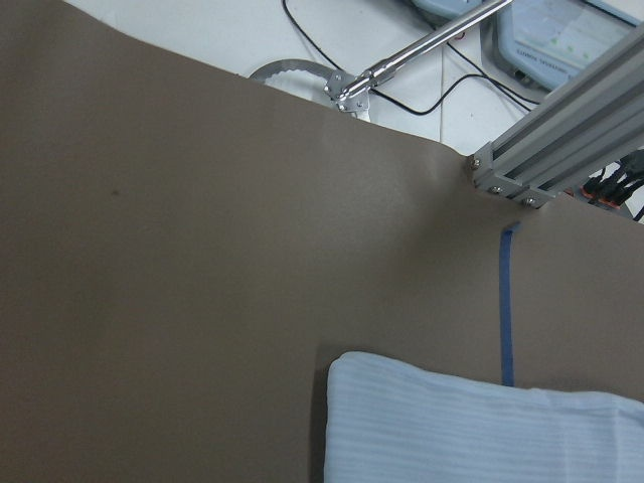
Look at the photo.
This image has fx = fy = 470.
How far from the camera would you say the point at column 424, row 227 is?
Estimated at 0.345 meters.

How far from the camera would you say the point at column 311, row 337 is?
Estimated at 0.284 meters.

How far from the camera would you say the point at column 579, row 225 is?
Estimated at 0.407 meters.

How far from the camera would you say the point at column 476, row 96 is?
Estimated at 0.590 meters.

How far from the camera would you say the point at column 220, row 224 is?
Estimated at 0.289 meters.

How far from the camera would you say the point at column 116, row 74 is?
Estimated at 0.300 meters.

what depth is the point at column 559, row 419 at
Roughly 0.325 meters from the viewpoint.

